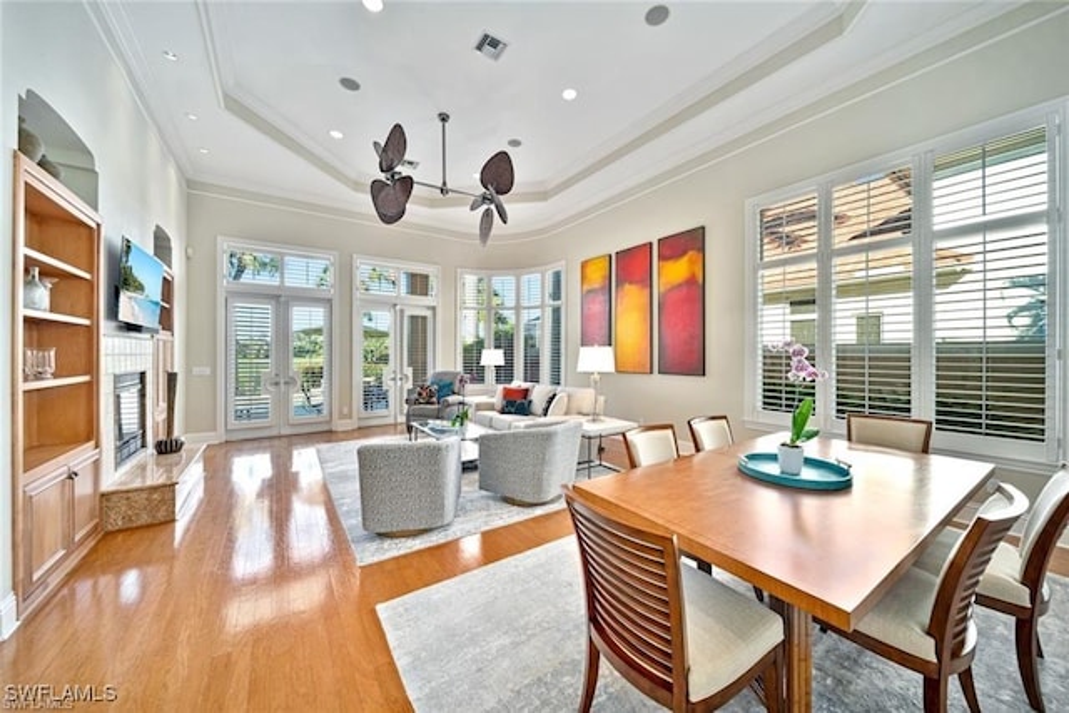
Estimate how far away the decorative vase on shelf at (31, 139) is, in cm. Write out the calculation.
Edge pixels: (18, 120), (43, 154)
Real size ≈ 22.3 cm
Size in the image = √((43 − 18)² + (154 − 120)²) = 42 px
Focal length ≈ 410 px
Depth = focal length × real size ÷ size in the image = 410 × 22.3 ÷ 42 = 217.7 cm
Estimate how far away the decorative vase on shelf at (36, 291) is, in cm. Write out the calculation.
Edge pixels: (36, 265), (31, 309)
Real size ≈ 24.3 cm
Size in the image = √((36 − 31)² + (309 − 265)²) = 44 px
Depth = focal length × real size ÷ size in the image = 410 × 24.3 ÷ 44 = 226.4 cm
